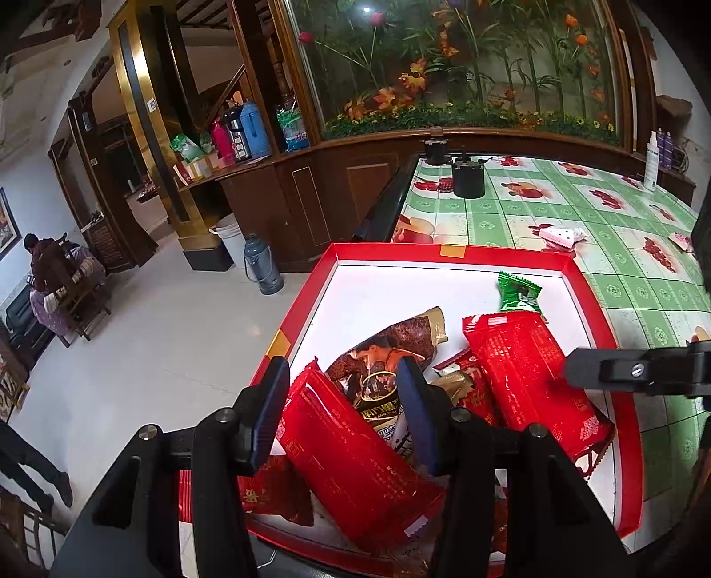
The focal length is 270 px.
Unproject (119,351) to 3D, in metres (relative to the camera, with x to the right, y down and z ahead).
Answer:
(-1.734, 0.466, 1.574)

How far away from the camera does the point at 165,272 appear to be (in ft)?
7.802

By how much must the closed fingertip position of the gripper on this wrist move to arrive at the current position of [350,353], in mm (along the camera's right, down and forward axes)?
(5, 1, 23)

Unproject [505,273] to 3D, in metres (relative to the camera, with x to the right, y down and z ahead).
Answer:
(0.152, -0.016, 0.223)

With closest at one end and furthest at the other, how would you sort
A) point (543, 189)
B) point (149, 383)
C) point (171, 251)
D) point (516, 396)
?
point (516, 396) → point (543, 189) → point (149, 383) → point (171, 251)

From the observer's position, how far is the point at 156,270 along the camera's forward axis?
252.1cm

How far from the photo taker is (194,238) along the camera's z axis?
194.6cm

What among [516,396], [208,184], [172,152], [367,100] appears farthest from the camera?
[208,184]

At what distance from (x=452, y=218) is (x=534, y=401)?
1.024ft

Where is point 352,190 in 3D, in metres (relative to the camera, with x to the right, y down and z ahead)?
(0.055, -0.550, 1.437)

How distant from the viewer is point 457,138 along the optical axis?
1.072 metres

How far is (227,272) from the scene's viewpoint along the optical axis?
1.995m

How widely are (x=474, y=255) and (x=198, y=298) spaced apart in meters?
1.989

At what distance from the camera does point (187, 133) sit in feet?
5.032

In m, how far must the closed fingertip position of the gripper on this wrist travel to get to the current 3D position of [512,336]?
0.102

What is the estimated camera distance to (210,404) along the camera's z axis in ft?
3.608

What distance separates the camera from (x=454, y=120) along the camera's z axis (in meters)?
1.094

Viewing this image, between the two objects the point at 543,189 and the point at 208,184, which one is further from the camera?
the point at 208,184

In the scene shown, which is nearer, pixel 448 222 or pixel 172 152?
pixel 448 222

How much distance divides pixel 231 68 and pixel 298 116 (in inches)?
36.09

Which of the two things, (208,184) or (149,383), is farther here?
(208,184)

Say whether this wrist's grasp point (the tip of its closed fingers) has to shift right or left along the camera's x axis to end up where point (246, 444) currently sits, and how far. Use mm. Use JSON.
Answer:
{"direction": "left", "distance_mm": 28}

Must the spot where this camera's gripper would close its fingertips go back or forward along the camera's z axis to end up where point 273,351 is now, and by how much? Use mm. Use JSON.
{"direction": "forward", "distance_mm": 60}

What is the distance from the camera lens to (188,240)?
1984 millimetres

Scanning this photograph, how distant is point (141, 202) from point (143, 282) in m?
1.761

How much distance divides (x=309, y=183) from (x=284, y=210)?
204mm

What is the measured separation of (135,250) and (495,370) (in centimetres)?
377.1
